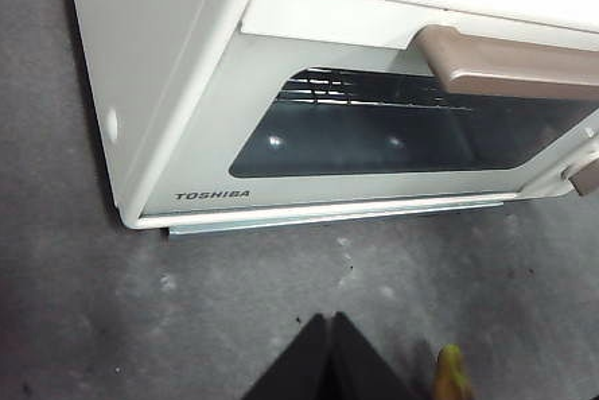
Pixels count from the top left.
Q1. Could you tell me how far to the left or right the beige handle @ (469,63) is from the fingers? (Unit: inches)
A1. 2.0 inches right

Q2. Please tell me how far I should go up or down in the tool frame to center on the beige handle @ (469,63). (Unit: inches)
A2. 1.2 inches up

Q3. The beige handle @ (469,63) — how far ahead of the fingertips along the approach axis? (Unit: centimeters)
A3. about 12.9 centimeters

